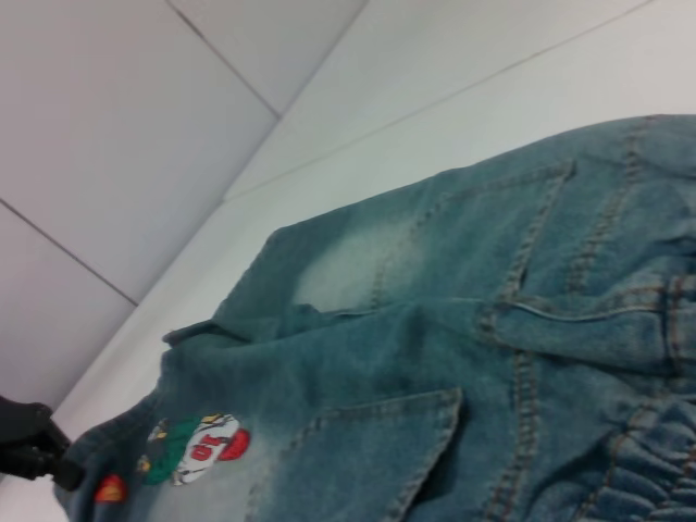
- Compute the depth of the point at (509, 287) in camera coordinates. Answer in centimetres.
- 33.4 cm
- Which is nearer to the camera, would you say: the point at (608, 208) or the point at (614, 419)?
- The point at (614, 419)
- does the point at (220, 480) exceed 20 cm in distance from the camera
True or false?
- True
- What distance is there between the point at (614, 419) and the point at (608, 208)? Answer in centimetres.
- 11.7 cm
- quick check: the point at (639, 172) or the point at (400, 120) closer to cam?
- The point at (639, 172)
- Compute the norm of the vector from the point at (284, 348) to the point at (400, 120). Answer in centimetres.
- 32.5 cm
- Camera distance of the point at (284, 348)? Answer in centimetres.
- 42.1 cm
